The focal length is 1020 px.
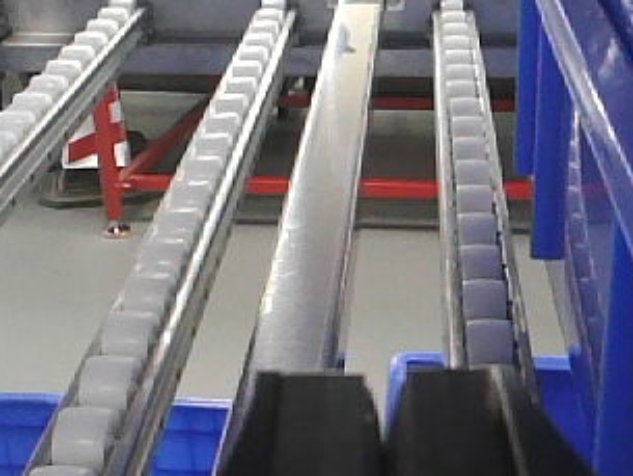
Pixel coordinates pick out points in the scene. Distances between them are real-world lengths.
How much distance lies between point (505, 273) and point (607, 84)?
253mm

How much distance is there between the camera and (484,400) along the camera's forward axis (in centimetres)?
10.9

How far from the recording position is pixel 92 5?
102.8 cm

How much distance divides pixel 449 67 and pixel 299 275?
1.378 feet

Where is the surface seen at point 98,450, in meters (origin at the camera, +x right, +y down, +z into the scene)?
(-0.088, 0.085, 0.433)

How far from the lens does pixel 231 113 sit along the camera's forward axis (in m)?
0.807

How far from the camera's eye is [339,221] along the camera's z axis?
559 millimetres

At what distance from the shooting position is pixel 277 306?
1.522ft

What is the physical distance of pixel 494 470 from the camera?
0.097 meters

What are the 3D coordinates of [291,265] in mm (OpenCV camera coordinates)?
(-12, 13, 506)

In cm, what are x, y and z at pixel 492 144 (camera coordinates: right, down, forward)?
(12.4, -6.5, 71.2)

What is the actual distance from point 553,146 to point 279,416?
468 millimetres

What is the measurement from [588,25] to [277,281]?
19.4 centimetres

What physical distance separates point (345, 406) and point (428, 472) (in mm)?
14

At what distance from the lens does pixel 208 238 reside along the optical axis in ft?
2.098

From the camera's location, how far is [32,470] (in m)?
0.420

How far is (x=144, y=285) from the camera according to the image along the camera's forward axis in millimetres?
577

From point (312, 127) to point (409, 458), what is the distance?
634 mm
